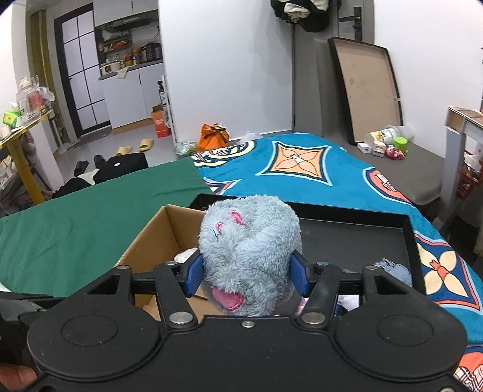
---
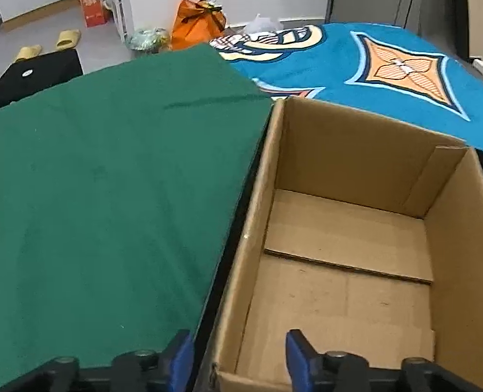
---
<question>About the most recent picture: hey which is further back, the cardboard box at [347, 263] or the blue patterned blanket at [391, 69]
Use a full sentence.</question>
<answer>Of the cardboard box at [347, 263] and the blue patterned blanket at [391, 69], the one with the larger depth is the blue patterned blanket.</answer>
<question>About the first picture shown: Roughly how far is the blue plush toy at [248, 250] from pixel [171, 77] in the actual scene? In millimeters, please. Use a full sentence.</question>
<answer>The distance separating the blue plush toy at [248, 250] and pixel [171, 77] is roughly 1499 millimetres.</answer>
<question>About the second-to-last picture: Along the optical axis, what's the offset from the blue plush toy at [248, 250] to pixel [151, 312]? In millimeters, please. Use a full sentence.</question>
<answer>Compared with the blue plush toy at [248, 250], pixel [151, 312] is farther from the lens by 150 millimetres.</answer>
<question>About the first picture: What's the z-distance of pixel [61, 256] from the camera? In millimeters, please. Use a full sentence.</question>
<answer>The camera's distance to pixel [61, 256] comes out to 366 millimetres.</answer>
